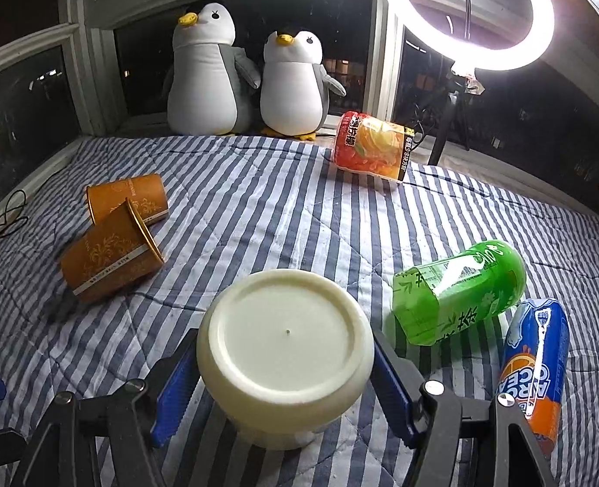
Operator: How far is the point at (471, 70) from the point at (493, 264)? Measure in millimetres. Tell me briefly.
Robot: That's roughly 343 mm.
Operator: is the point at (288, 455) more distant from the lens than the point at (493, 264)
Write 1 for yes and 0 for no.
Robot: 0
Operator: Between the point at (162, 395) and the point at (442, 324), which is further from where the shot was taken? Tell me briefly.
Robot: The point at (442, 324) lies farther out.
